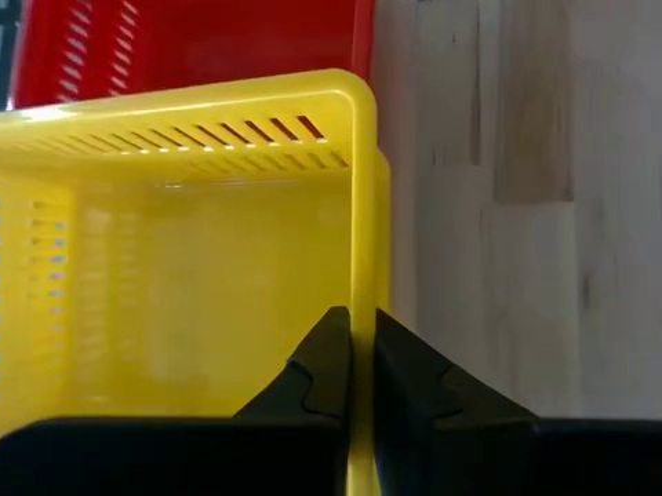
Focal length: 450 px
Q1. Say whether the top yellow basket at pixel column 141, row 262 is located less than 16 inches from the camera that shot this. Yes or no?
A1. Yes.

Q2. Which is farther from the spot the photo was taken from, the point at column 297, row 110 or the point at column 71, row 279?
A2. point at column 71, row 279

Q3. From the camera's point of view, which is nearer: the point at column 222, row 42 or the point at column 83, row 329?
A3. point at column 83, row 329

